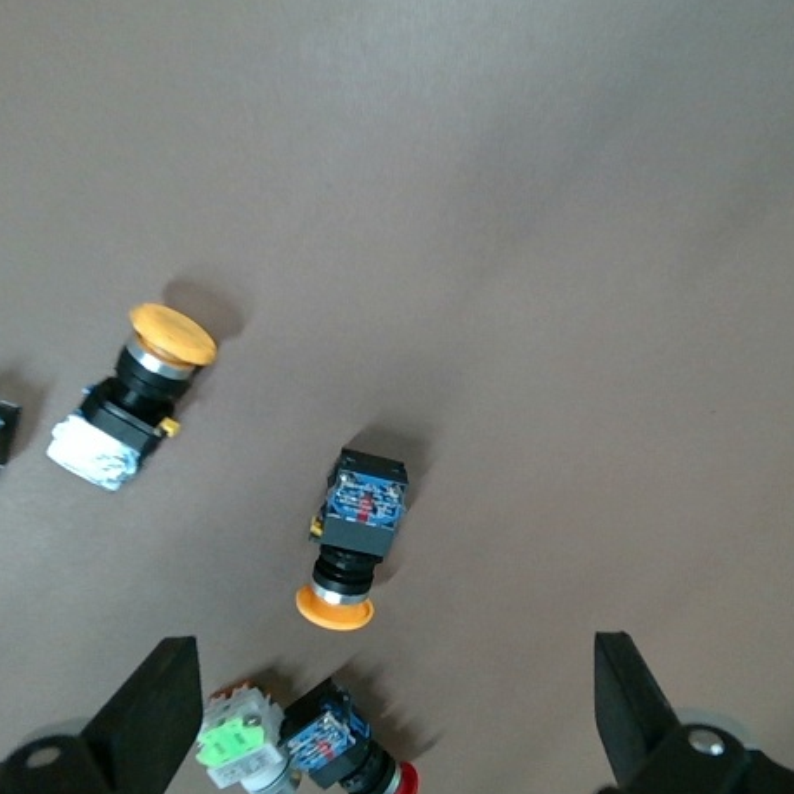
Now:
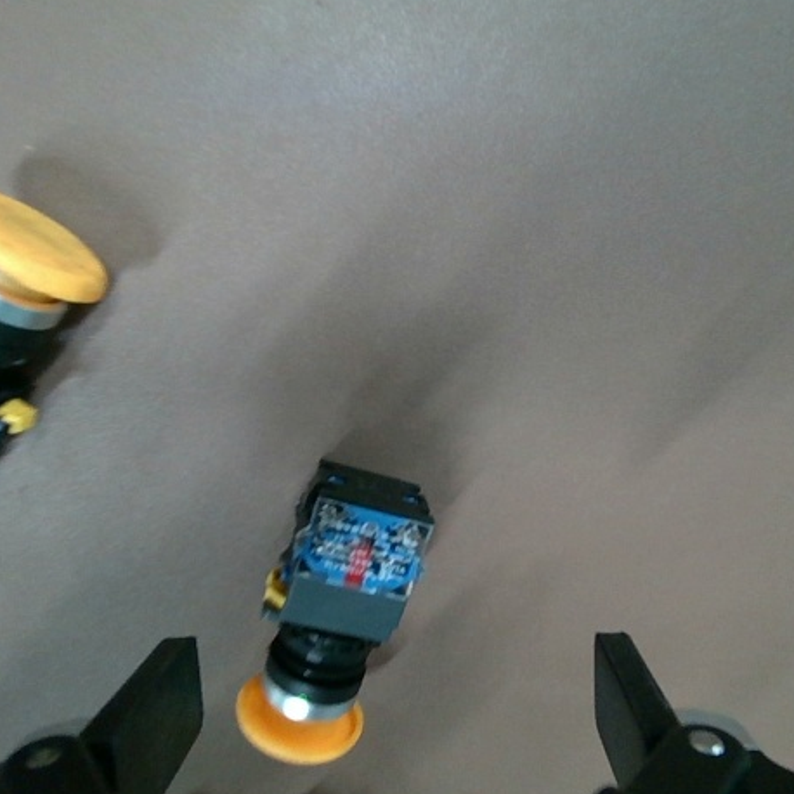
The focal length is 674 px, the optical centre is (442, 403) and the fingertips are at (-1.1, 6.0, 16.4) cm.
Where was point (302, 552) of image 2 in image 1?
[330, 501]
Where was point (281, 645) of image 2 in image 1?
[321, 559]
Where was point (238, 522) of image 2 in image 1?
[293, 488]
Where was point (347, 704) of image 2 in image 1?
[364, 595]
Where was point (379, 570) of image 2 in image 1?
[376, 512]
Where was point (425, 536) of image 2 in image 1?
[404, 491]
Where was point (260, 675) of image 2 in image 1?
[310, 580]
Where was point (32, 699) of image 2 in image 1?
[171, 602]
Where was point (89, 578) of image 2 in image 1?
[205, 523]
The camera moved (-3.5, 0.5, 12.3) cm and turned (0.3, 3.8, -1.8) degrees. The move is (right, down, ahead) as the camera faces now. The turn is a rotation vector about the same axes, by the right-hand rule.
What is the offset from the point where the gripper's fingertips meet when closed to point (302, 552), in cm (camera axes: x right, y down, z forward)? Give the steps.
Same point in image 1: (330, 501)
Lens distortion: small
With the camera's turn undone = (330, 501) rotated by (-0.3, -3.8, 1.8) degrees = (280, 502)
Disparity in y = 502 − 552 = -50 px
Pixels from centre = 502 − 403 = 99 px
Depth = (focal length × move down − pixels from centre × move ahead) ÷ disparity = (674 × 0.5 − 99 × 12.3) ÷ (-50) = (337 − 1217.7) ÷ (-50) = -880.7 ÷ (-50) = 17.6 cm
Right of the camera = (x − centre x) × depth ÷ focal length = (302 − 442) × 17.6 ÷ 674 = -3.7 cm
Down from the camera = (y − centre y) × depth ÷ focal length = (552 − 403) × 17.6 ÷ 674 = 3.9 cm
From the fingertips = (right, down, depth) − fingertips = (-3.7, 3.9, 17.6) − (-1.1, 6.0, 16.4) = (-2.6, -2.1, 1.2) cm
Would closing now pinch that exact spot? no
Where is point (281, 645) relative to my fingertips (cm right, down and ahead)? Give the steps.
Same point in image 1: (321, 559)
Lens distortion: small
With the camera's turn undone = (321, 559) rotated by (-0.3, -3.8, 1.8) degrees = (269, 560)
Disparity in y = 560 − 645 = -85 px
Pixels from centre = 560 − 403 = 157 px
Depth = (focal length × move down − pixels from centre × move ahead) ÷ disparity = (674 × 0.5 − 157 × 12.3) ÷ (-85) = (337 − 1931.1) ÷ (-85) = -1594.1 ÷ (-85) = 18.8 cm
Right of the camera = (x − centre x) × depth ÷ focal length = (281 − 442) × 18.8 ÷ 674 = -4.5 cm
Down from the camera = (y − centre y) × depth ÷ focal length = (645 − 403) × 18.8 ÷ 674 = 6.8 cm
From the fingertips = (right, down, depth) − fingertips = (-4.5, 6.8, 18.8) − (-1.1, 6.0, 16.4) = (-3.4, 0.8, 2.4) cm
Would closing now pinch that exact spot? no
